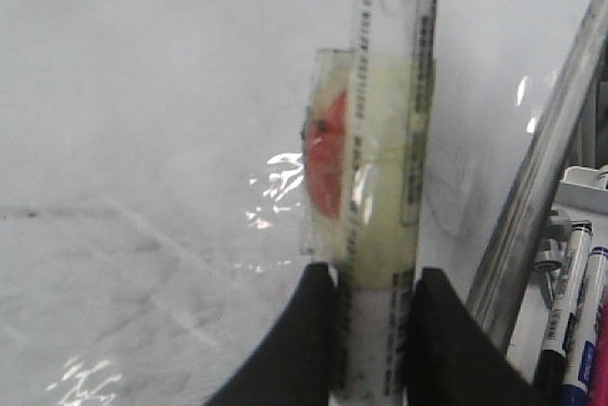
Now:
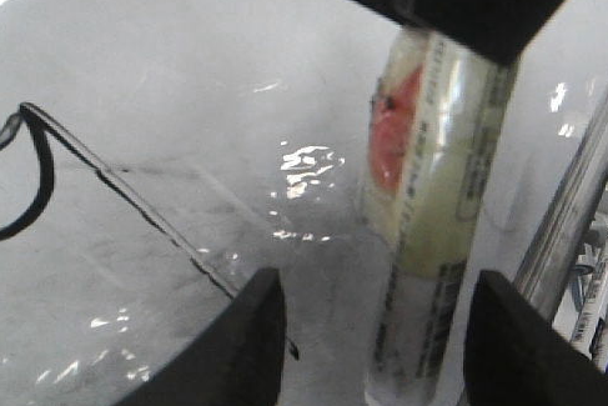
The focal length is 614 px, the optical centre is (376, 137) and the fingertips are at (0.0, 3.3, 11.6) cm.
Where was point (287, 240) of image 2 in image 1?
[221, 273]
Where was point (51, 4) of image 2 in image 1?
out of view
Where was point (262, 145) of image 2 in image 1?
[188, 172]
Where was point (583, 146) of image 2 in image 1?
[535, 143]
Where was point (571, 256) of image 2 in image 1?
[529, 256]
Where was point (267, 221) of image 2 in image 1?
[198, 255]
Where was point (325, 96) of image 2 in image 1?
[257, 114]
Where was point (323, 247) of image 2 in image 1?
[263, 277]
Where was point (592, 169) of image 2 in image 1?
[545, 165]
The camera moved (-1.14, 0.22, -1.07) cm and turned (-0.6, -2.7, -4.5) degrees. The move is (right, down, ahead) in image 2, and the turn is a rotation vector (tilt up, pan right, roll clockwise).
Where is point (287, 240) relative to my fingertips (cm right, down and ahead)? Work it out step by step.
Match in image 1: (221, 273)
Lens distortion: small
Corrected for the turn = (221, 273) rotated by (0.6, 2.7, 4.5) degrees = (242, 254)
Parallax in x = 242 - 287 = -45 px
Pixels from centre = 242 - 376 = -134 px
Depth = (focal length × move right - pixels from centre × move ahead) / parallax = (614 × (-1.14) - (-134) × (-1.07)) / (-45) = (-699.96 - 143.38) / (-45) = -843.34 / (-45) = 18.7 cm
Right of the camera = (x - centre x) × depth / focal length = (287 - 376) × 18.7 / 614 = -2.7 cm
Down from the camera = (y - centre y) × depth / focal length = (240 - 137) × 18.7 / 614 = 3.1 cm
From the fingertips = (right, down, depth) - fingertips = (-2.7, 3.1, 18.7) - (0.0, 3.3, 11.6) = (-2.7, -0.2, 7.1) cm
Would closing now pinch that exact spot? no
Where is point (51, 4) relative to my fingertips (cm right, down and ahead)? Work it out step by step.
Match in image 1: out of view, so can't triangulate
Depth by eye ≈ 18.0 cm
Right of the camera = (x - centre x) × depth / focal length = (51 - 376) × 18.0 / 614 = -9.5 cm
Down from the camera = (y - centre y) × depth / focal length = (4 - 137) × 18.0 / 614 = -3.9 cm
From the fingertips = (right, down, depth) - fingertips = (-9.5, -3.9, 18.0) - (0.0, 3.3, 11.6) = (-9.5, -7.2, 6.4) cm
Would closing now pinch that exact spot? no
